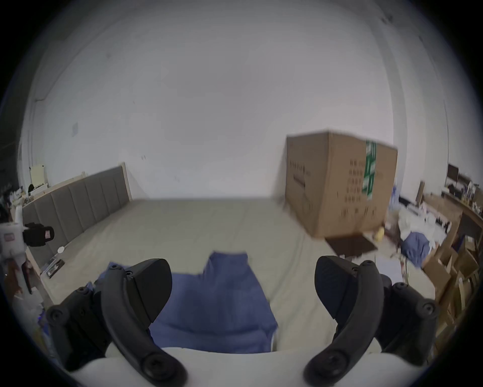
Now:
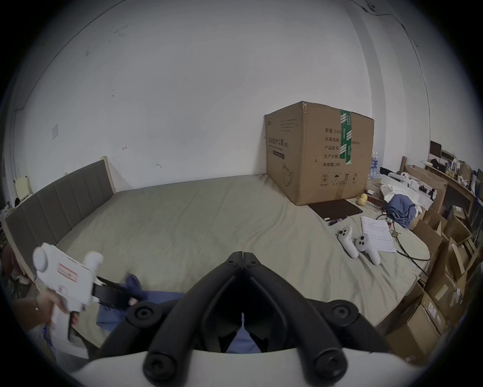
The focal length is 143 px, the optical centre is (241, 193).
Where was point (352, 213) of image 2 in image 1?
[367, 250]
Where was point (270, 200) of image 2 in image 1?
[287, 230]
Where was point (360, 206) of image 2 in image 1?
[376, 243]
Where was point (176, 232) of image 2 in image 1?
[189, 256]
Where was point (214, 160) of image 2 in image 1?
[233, 180]
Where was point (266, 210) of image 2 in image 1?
[282, 242]
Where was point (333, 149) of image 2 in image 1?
[356, 182]
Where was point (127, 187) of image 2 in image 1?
[143, 196]
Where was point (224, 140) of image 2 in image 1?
[245, 161]
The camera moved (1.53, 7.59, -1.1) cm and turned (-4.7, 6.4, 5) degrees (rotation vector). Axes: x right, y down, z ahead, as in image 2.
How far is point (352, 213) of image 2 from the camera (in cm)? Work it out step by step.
Match in image 1: (367, 250)
Lens distortion: too large to triangulate
Estimated depth ≈ 56.1 cm
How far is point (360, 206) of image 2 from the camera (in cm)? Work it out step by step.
Match in image 1: (376, 243)
Lens distortion: too large to triangulate
Estimated depth ≈ 60.7 cm
